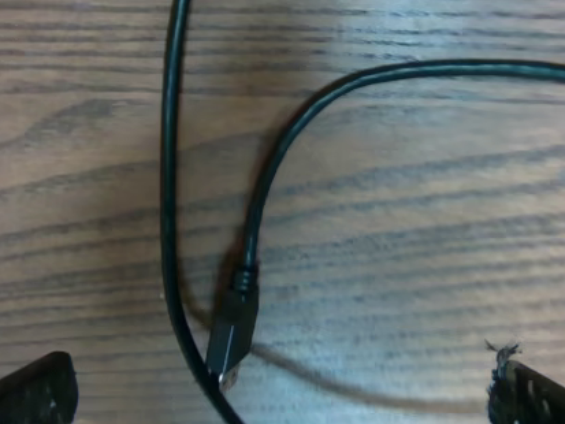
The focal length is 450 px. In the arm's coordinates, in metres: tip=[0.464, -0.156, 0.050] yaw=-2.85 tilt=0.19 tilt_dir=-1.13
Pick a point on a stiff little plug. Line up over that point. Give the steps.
Stiff little plug: pixel (230, 338)
Spot straight below the gripper: (290, 280)
Offset right in the picture ≈ -0.019 m
Offset up in the picture ≈ -0.013 m
Picture right, in the arm's axes = (cos(yaw), sin(yaw)) = (cos(-2.85), sin(-2.85)) = (-0.958, -0.287)
Picture up, in the arm's axes = (-sin(yaw), cos(yaw)) = (0.287, -0.958)
Move = offset right × picture right + offset up × picture up = -0.019 × (-0.958, -0.287) + (-0.013) × (0.287, -0.958) = (0.014, 0.018) m
Target = tip + move = (0.464, -0.156) + (0.014, 0.018) = (0.478, -0.138) m
Length of the move = √(0.014² + 0.018²) = 0.023 m
Already lined up (within 0.02 m)? 0.023 ≥ 0.02, so no
